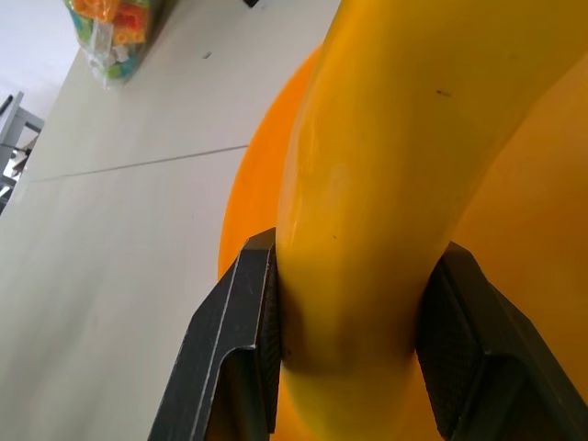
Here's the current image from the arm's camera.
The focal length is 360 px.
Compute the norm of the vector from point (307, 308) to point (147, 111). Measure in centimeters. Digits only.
33.9
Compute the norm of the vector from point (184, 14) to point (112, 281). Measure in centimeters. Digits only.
28.3
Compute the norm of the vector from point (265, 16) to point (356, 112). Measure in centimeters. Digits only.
24.6
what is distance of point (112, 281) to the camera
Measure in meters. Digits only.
0.275
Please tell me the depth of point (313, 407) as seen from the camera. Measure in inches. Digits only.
3.2
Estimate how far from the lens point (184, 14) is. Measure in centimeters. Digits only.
37.7
